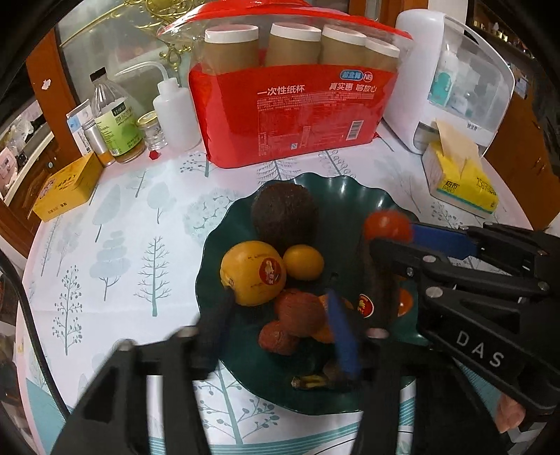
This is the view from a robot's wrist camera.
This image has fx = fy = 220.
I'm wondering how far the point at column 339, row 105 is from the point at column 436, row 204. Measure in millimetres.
201 millimetres

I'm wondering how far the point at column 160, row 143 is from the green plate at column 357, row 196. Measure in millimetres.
343 millimetres

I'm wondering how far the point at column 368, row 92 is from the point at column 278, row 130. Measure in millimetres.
137 millimetres

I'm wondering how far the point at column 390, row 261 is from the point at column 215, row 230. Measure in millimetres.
155 millimetres

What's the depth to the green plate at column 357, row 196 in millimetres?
238 millimetres

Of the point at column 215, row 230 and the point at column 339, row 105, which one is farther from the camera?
The point at column 339, row 105

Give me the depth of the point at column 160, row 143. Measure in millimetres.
325 millimetres

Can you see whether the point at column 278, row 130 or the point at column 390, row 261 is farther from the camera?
The point at column 278, row 130

